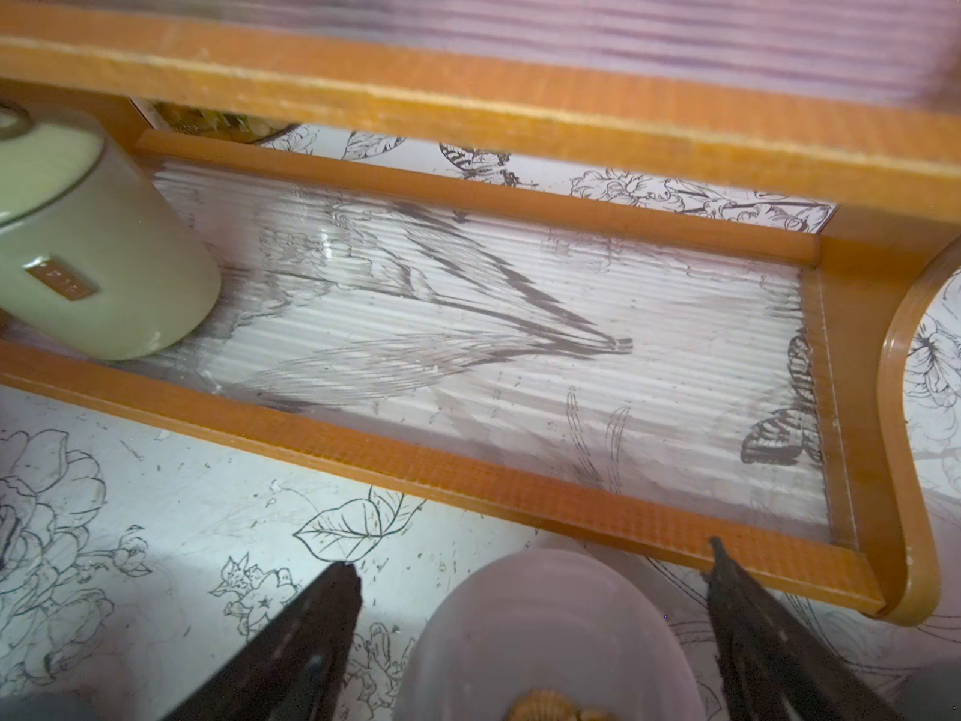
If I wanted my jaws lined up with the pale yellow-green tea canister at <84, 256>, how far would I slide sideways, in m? Approximately 0.189 m left.
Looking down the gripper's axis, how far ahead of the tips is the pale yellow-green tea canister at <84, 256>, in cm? Close to 10.5 cm.
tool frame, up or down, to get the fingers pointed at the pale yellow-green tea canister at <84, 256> Move up.
